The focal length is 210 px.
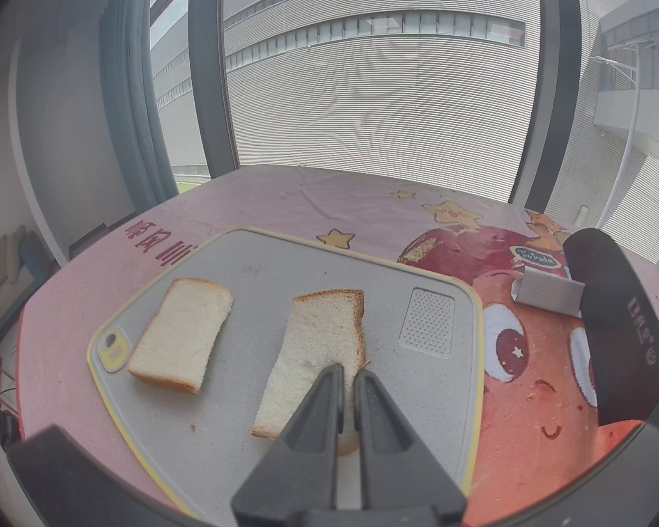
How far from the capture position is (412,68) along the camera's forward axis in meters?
0.538

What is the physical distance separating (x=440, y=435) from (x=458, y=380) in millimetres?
30

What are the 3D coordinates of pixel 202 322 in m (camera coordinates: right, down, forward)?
(-0.076, 0.034, 0.115)

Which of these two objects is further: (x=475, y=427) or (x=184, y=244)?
(x=184, y=244)

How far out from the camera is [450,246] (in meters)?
0.192

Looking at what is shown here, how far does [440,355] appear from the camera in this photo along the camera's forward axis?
0.104m

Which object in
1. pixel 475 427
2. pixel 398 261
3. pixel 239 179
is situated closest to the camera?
pixel 475 427

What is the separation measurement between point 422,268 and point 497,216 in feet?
0.620

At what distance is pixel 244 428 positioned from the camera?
3.22 inches

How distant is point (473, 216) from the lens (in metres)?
0.243

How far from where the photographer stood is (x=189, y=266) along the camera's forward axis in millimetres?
181

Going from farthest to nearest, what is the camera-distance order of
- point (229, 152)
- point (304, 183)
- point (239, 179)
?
point (229, 152), point (239, 179), point (304, 183)

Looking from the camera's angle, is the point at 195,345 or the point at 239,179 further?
the point at 239,179

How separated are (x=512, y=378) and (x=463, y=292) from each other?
0.069m

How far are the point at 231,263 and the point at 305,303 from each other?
0.098 m

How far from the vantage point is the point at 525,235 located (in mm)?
205

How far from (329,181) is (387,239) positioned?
201 millimetres

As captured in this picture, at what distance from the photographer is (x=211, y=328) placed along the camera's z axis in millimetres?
113

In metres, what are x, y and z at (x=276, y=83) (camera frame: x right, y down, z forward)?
(-0.270, -0.842, 0.816)

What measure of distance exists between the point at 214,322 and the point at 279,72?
1.136 metres

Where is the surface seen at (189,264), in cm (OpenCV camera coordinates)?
(-13.2, 0.1, 18.4)

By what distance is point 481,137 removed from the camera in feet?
1.814

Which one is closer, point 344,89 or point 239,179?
point 239,179
